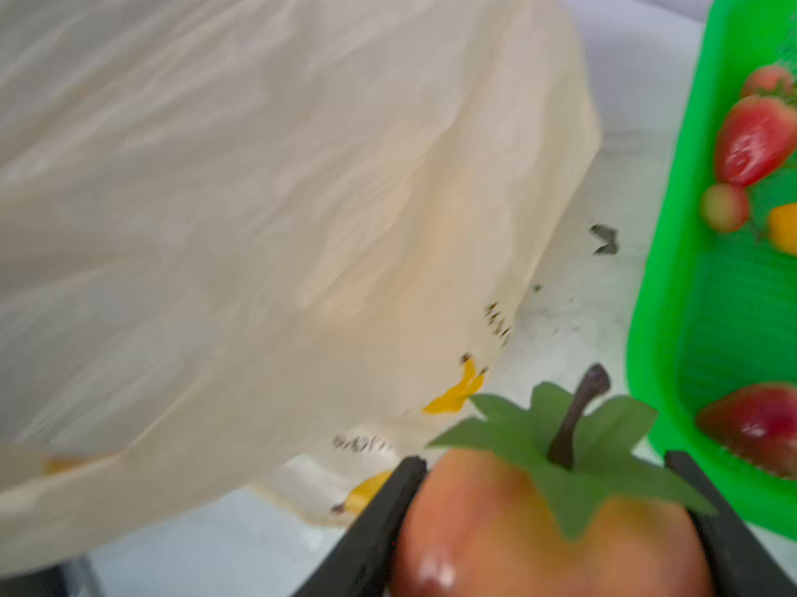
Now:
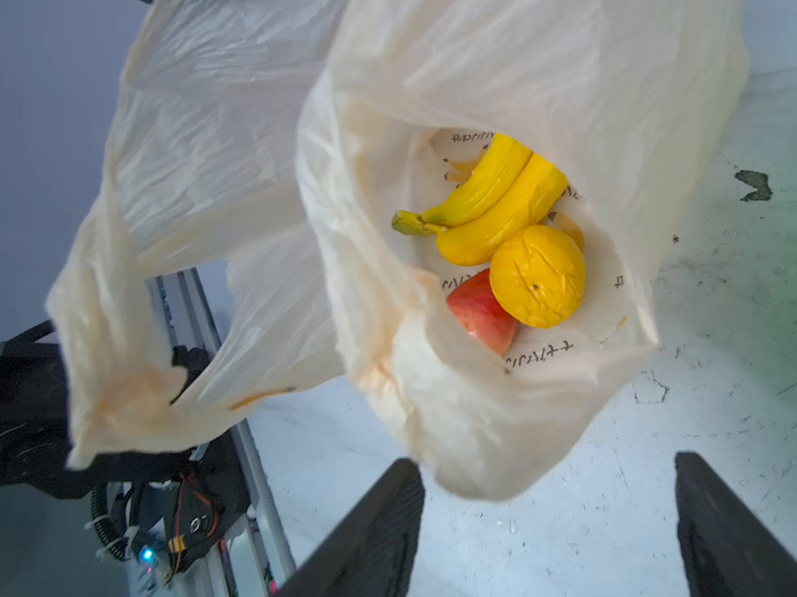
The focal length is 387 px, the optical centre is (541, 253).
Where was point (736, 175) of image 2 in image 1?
[591, 229]
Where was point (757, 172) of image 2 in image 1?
[608, 227]
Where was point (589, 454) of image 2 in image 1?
hidden
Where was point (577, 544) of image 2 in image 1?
hidden
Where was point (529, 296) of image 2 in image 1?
hidden
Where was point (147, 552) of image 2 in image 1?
out of view
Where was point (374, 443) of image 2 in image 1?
[230, 510]
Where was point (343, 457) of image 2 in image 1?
[193, 528]
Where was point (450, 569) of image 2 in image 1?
out of view
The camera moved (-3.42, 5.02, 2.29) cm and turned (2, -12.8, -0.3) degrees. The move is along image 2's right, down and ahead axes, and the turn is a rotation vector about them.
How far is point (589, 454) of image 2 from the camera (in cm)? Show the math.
In image 1: hidden, so can't triangulate
Depth ≈ 25.6 cm
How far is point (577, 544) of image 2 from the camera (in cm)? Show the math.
In image 1: hidden, so can't triangulate
Depth ≈ 23.7 cm
